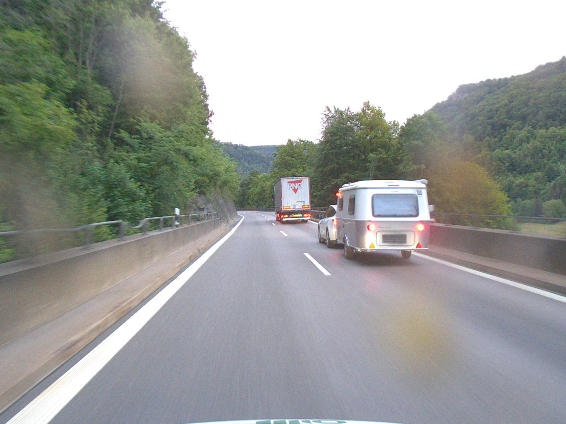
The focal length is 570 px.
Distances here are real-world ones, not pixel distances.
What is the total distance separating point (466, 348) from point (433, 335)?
646 mm

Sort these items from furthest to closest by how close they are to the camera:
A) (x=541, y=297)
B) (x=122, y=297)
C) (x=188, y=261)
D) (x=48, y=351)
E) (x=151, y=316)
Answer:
1. (x=188, y=261)
2. (x=541, y=297)
3. (x=122, y=297)
4. (x=151, y=316)
5. (x=48, y=351)

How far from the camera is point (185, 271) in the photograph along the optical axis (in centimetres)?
1386

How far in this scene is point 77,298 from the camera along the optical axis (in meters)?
8.20

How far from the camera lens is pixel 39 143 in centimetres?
2686

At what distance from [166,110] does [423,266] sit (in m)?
34.5

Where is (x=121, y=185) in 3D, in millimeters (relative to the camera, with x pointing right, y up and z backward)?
(-8610, 1346, -30240)

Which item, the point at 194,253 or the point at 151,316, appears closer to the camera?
the point at 151,316

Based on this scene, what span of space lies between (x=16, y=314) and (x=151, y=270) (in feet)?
22.8

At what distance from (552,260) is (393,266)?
13.0 ft

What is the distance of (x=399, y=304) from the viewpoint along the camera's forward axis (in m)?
9.23

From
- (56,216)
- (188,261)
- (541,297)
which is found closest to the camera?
(541,297)

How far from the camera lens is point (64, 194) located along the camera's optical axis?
104ft

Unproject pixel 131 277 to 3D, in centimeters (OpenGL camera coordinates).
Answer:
(-310, -127, -1159)

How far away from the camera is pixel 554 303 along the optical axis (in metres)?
9.31

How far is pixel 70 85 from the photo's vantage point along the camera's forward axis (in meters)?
34.8

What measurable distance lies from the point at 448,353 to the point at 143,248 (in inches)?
339

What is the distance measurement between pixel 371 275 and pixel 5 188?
20.8 m

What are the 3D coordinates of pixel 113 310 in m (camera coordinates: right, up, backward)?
(-2.35, -1.30, -7.88)

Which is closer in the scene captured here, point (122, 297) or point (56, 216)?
point (122, 297)

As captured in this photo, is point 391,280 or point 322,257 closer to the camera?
point 391,280

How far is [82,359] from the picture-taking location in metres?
5.83

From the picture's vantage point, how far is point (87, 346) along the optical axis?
6.31 metres
